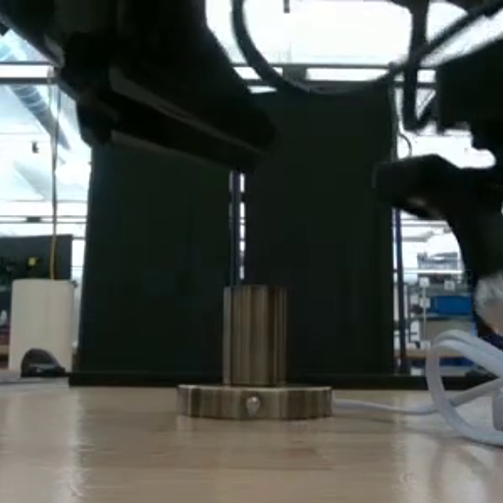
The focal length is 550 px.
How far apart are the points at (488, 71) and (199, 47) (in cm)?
11.9
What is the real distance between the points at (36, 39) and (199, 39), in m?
0.08
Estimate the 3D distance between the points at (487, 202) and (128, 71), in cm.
19.9
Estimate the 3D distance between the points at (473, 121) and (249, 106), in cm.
9.5
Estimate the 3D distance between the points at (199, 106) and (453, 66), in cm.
10.9
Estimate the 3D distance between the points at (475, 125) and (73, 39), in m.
0.18
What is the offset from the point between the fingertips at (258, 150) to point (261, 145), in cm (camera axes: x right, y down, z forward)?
0.0, 0.4, -2.2
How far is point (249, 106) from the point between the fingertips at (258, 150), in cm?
3.1
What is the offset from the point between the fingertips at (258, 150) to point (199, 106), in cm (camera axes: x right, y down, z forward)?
-2.7, -0.8, -3.8
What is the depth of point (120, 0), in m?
0.21
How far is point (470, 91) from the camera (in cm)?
23.0
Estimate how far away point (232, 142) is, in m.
0.29
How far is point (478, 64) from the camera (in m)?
0.23
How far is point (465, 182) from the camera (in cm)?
28.9
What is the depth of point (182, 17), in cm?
22.7
